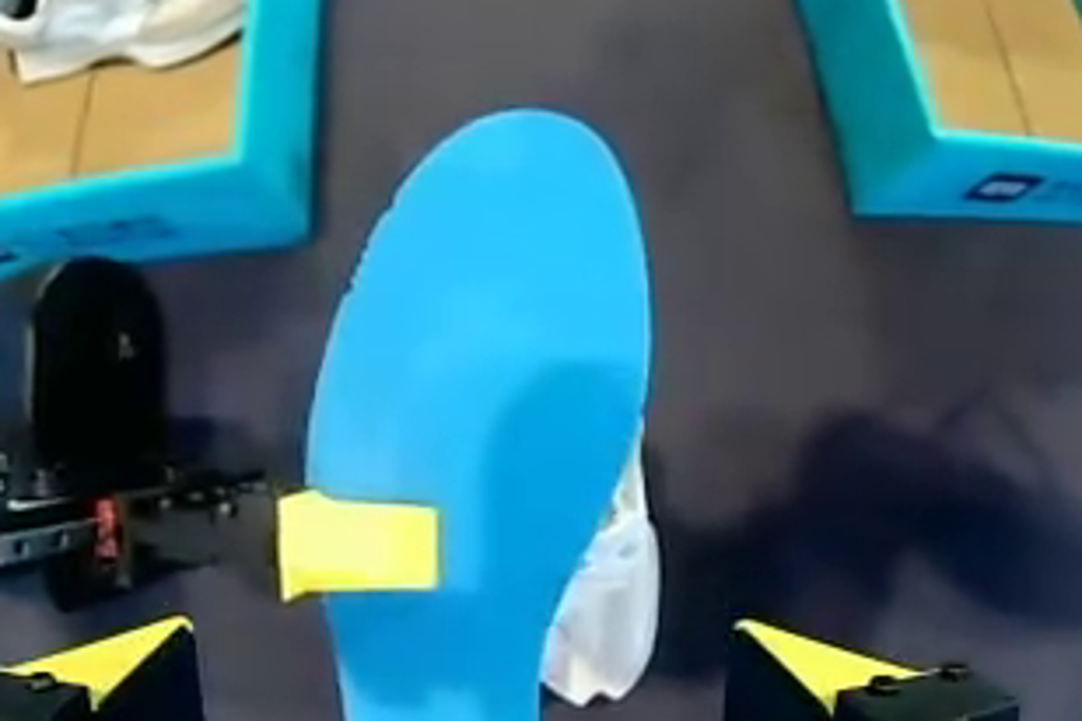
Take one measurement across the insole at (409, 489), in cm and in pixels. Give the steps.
True size: about 7.8 cm
Edge pixels: (308, 464), (590, 534)
Size in pixels = sqrt((590 - 308)^2 + (534 - 464)^2) = 291 px
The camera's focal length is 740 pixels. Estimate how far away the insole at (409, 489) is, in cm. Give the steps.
Depth = focal length * true size / size in pixels = 740 * 7.8 / 291 = 19.8 cm
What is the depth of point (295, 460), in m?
0.506
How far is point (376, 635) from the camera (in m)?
0.193
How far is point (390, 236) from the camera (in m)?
0.203
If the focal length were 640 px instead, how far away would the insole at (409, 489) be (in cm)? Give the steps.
Depth = focal length * true size / size in pixels = 640 * 7.8 / 291 = 17.2 cm
